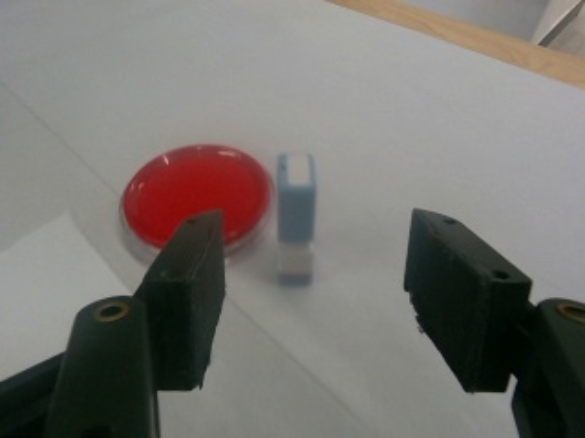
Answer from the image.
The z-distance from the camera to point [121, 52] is 33.6 cm.
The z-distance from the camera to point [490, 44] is 38.7 cm.
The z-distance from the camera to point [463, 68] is 32.0 cm.
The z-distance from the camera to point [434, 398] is 15.5 cm.
